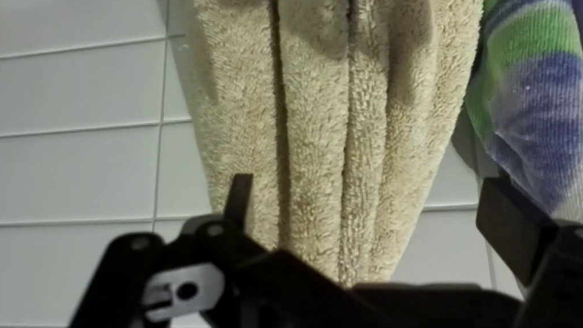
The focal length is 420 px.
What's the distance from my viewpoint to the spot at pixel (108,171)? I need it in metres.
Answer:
0.319 m.
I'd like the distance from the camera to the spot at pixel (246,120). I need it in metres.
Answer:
0.190 m.
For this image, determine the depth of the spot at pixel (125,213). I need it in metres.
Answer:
0.310 m.
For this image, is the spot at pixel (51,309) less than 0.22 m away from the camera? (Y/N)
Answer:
N.
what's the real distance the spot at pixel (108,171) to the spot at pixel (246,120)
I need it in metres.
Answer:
0.176 m.
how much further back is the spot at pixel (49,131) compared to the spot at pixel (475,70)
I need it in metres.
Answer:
0.110 m.
